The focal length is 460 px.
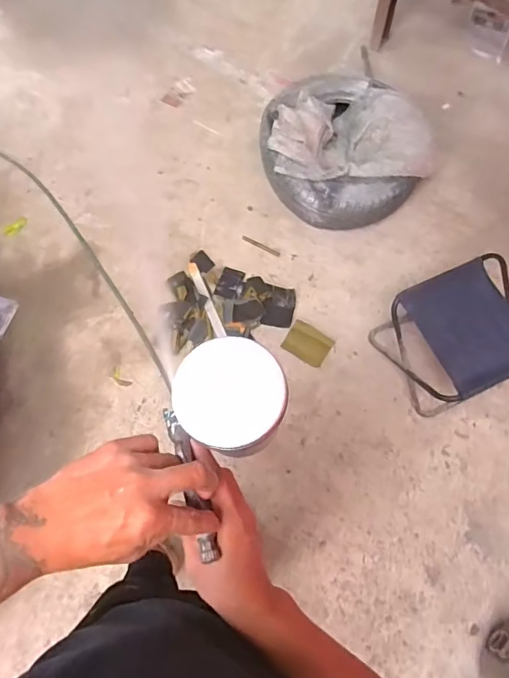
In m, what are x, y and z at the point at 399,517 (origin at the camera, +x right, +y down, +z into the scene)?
(0.405, 0.500, 1.275)

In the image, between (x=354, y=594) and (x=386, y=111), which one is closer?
(x=354, y=594)

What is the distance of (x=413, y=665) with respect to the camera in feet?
3.85

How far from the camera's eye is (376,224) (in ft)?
5.15

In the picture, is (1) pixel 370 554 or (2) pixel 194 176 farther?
(2) pixel 194 176

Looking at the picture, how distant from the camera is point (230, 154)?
1641 millimetres

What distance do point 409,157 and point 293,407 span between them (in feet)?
2.84

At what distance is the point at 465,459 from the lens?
4.351 ft

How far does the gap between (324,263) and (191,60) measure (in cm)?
103.6

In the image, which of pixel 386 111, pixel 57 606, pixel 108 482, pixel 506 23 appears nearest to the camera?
pixel 108 482

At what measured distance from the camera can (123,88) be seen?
175.1cm

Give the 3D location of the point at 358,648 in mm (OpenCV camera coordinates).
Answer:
(273, 809, 1190)

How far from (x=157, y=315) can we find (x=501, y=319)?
0.98 m

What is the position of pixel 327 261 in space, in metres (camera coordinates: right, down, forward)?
(0.245, -0.260, 1.532)

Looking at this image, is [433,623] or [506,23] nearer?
[433,623]

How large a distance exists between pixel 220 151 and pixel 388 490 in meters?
1.26

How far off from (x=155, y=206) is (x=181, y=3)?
3.287 feet

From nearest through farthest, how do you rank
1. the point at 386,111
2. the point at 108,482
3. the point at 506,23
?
1. the point at 108,482
2. the point at 386,111
3. the point at 506,23

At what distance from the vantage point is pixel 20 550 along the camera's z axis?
0.30 m

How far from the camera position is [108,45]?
1.86 metres

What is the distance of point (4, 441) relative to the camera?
4.300ft

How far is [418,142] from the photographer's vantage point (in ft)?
4.78

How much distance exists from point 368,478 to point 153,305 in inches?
33.18
